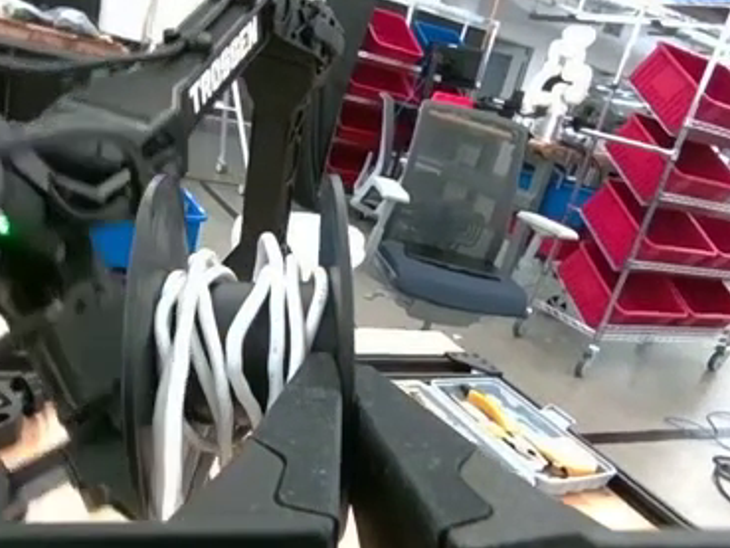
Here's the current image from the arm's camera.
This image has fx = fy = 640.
In this photo, of the small round reel at 240,345 and the spot at 222,34, the one closer to the camera is the small round reel at 240,345.
Along the camera's viewing axis, the spot at 588,165 is three hundred sixty centimetres out.
The camera sees the spot at 550,190 at a depth of three hundred seventy centimetres.
The spot at 550,190 and the small round reel at 240,345 are three hundred seventy-six centimetres apart.
Of the spot at 103,543 and the spot at 295,363, the camera is closer to the spot at 103,543.
Taking depth into account, the spot at 295,363 and the spot at 685,137 are three hundred thirty-one centimetres apart.
Judging by eye, the spot at 622,4 is five hundred fifty-seven centimetres from the camera.
Measured from the camera, the spot at 685,137 is three hundred three centimetres away.
